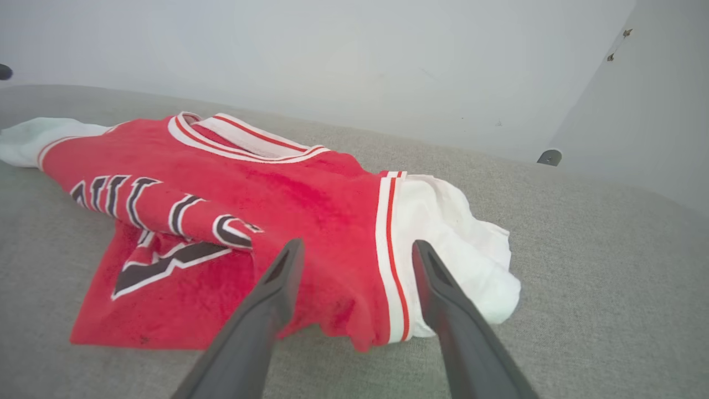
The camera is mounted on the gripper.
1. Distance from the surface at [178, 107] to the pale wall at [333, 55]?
10.0 inches.
